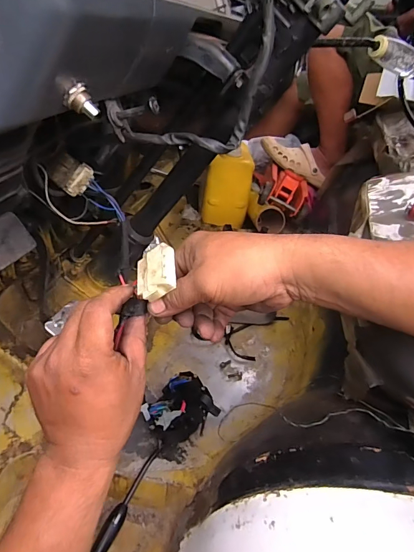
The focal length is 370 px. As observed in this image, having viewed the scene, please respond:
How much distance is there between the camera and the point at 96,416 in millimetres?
291

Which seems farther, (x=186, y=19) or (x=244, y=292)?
(x=186, y=19)

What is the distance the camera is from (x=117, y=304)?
308 millimetres

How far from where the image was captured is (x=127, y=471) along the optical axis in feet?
1.860

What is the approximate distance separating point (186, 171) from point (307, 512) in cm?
43.9

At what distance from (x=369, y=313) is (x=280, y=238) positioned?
0.296 ft

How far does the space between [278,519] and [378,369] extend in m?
0.164

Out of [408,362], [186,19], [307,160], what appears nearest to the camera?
[408,362]

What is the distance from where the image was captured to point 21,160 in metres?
0.382

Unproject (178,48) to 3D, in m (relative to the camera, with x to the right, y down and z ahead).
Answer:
(-0.031, -0.249, 0.399)

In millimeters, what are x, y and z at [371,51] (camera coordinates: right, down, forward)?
(254, -347, 555)

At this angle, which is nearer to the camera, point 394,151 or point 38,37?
point 38,37

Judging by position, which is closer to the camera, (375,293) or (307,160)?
(375,293)

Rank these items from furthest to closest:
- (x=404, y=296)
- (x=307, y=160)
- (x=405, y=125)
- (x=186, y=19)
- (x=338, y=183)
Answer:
(x=307, y=160)
(x=338, y=183)
(x=405, y=125)
(x=186, y=19)
(x=404, y=296)

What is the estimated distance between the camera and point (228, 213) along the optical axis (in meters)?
1.171

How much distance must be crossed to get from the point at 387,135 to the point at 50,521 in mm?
829

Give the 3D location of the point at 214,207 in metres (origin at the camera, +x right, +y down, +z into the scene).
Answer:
(0.025, -0.215, 1.152)

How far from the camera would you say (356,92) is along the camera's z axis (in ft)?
3.213

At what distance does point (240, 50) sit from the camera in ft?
1.450

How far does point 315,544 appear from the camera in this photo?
0.990 ft

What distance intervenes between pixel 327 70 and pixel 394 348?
918 millimetres

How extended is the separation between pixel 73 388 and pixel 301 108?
134.3 cm

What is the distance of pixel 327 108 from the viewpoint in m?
1.057
